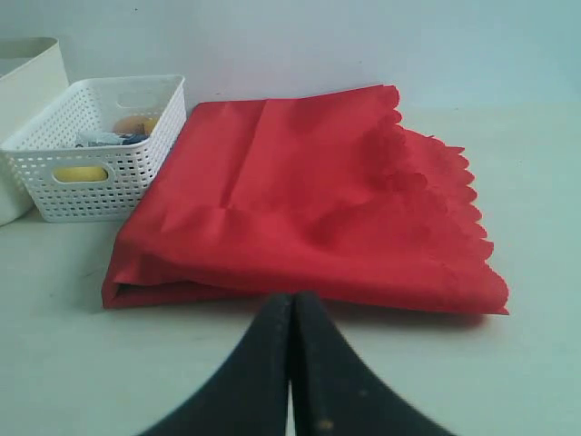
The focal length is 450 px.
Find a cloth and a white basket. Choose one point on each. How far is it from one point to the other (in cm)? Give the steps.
Cloth: at (281, 194), depth ~ 48.0 cm
White basket: at (93, 104), depth ~ 61.4 cm
Difference in the image plane ~ 28.7 cm
Depth difference = 61.4 - 48.0 = 13.4 cm
Distance = sqrt(difference in the image plane**2 + depth difference**2) = sqrt(28.7**2 + 13.4**2) = 31.7 cm
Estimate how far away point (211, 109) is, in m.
0.646
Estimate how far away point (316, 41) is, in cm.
62.5
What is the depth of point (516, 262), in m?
0.392
